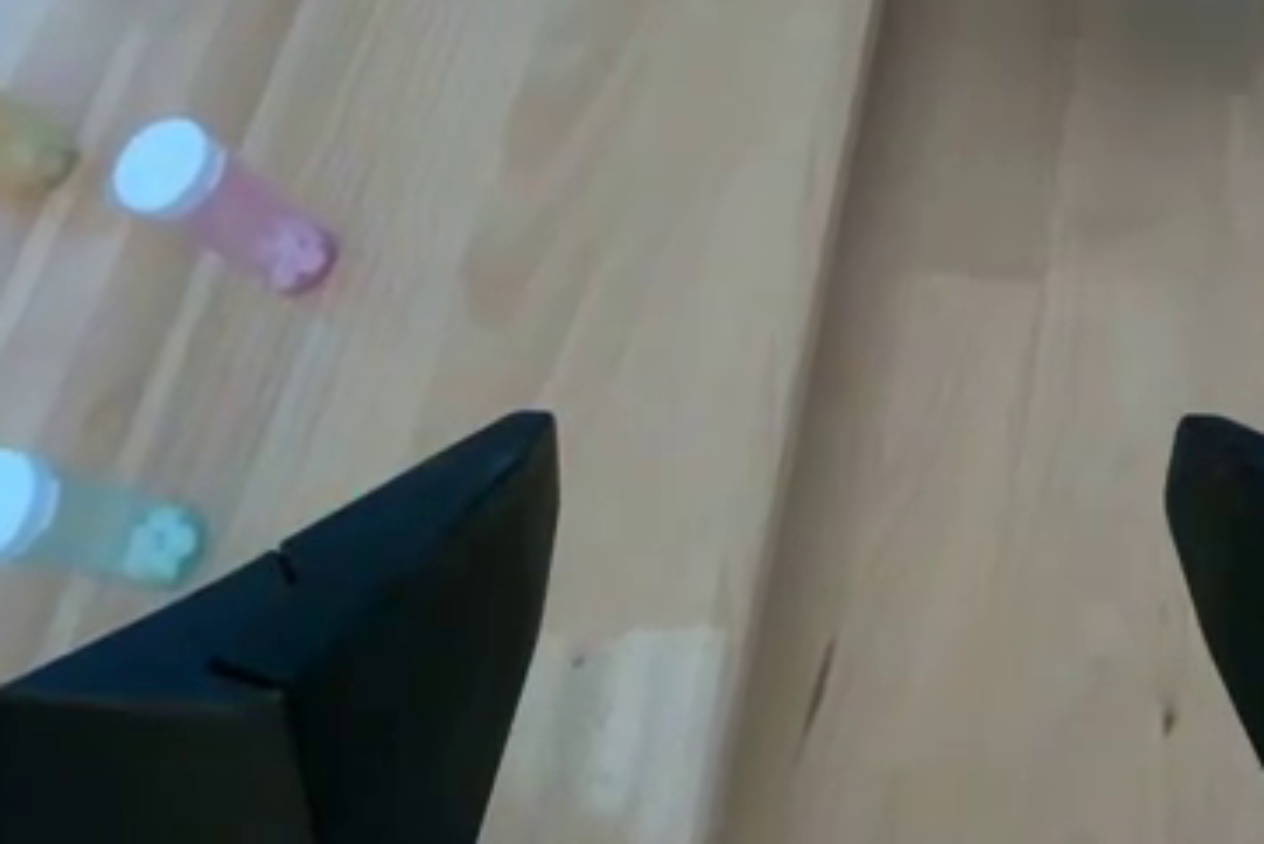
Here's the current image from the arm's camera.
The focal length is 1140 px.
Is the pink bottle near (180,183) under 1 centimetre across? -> No
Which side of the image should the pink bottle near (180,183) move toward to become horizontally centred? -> Right
